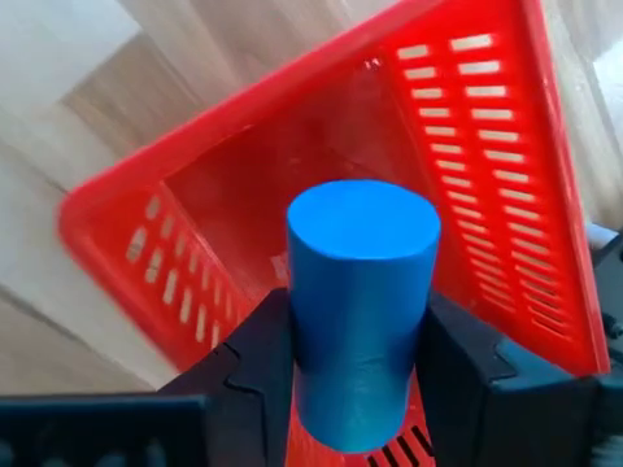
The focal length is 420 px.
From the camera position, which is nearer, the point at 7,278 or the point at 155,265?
the point at 155,265

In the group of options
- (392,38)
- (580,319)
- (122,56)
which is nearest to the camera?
(392,38)

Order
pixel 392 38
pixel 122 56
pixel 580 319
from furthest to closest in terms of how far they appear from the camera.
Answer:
1. pixel 580 319
2. pixel 122 56
3. pixel 392 38

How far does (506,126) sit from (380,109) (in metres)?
0.05

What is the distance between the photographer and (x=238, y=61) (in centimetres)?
13.3

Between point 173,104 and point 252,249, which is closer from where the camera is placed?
point 173,104

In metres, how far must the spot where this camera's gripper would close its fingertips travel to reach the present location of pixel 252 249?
0.06

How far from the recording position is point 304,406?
0.10 meters

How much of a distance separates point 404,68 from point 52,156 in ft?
0.38

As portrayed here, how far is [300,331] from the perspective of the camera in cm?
8.8

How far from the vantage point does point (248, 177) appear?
14.6cm

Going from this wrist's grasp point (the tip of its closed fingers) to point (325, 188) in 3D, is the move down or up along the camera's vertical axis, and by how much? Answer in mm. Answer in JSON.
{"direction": "up", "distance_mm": 29}

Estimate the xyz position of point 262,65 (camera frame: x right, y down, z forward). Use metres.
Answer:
(-0.016, -0.054, 0.135)

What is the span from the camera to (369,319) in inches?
3.08

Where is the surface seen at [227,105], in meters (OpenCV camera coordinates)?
(-0.016, -0.024, 0.081)

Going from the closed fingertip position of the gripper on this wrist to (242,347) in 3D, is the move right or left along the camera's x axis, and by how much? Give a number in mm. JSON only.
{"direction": "left", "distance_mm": 22}

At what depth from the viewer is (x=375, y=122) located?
153 mm

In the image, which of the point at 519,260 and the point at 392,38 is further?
the point at 519,260

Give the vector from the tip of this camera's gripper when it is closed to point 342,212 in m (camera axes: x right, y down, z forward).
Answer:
(-0.004, -0.023, -0.024)

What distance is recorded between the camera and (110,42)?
0.395 ft

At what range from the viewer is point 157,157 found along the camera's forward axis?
79mm

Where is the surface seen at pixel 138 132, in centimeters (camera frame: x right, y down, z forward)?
(-5.4, -3.1, 13.1)

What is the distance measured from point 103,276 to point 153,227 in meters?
0.03

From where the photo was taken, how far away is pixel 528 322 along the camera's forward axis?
17.5cm

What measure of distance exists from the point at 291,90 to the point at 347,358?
0.179ft

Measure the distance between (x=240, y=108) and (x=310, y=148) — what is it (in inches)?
2.76

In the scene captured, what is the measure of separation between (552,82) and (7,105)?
14.6 centimetres
